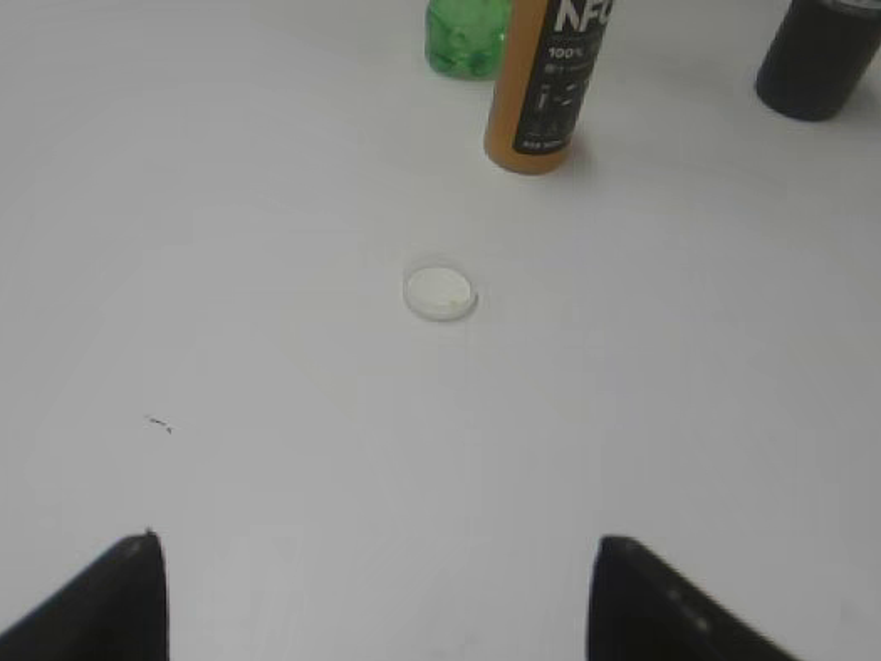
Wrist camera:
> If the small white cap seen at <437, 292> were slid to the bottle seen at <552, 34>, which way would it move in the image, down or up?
Up.
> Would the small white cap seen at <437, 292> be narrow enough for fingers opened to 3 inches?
Yep.
